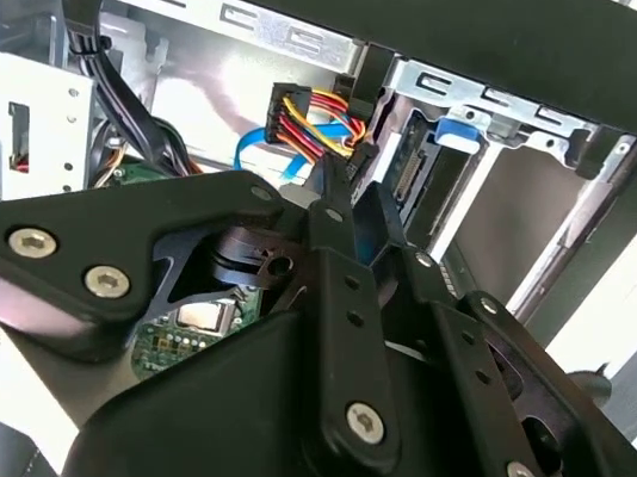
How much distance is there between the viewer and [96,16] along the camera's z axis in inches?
5.77

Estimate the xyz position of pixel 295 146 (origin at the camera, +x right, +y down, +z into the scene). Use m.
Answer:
(-0.009, -0.037, 0.191)

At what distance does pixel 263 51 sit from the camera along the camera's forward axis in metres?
0.312

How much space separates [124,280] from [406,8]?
120 millimetres

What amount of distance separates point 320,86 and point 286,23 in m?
0.180

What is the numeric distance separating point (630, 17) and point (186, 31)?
25.2 cm

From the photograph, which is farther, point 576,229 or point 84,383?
point 576,229

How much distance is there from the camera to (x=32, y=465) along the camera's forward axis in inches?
14.39

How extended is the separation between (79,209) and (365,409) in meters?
0.058

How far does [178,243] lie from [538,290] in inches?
6.78

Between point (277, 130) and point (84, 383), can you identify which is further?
point (277, 130)

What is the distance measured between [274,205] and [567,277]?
0.485 feet

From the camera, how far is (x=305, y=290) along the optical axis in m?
0.097

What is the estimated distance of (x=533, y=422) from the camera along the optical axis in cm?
10.6

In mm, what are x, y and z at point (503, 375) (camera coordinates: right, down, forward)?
(43, 32, 110)

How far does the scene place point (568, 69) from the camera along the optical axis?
0.508 feet

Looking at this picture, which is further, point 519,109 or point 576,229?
point 576,229

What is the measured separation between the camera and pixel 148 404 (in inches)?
2.47

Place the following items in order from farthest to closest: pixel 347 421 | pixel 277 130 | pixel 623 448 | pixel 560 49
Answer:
1. pixel 277 130
2. pixel 560 49
3. pixel 623 448
4. pixel 347 421

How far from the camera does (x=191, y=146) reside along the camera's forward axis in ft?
1.137

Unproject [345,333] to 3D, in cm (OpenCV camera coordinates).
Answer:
(0.5, 1.6, 8.1)

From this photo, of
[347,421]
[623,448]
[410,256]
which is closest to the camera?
[347,421]

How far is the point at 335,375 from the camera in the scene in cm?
7.2
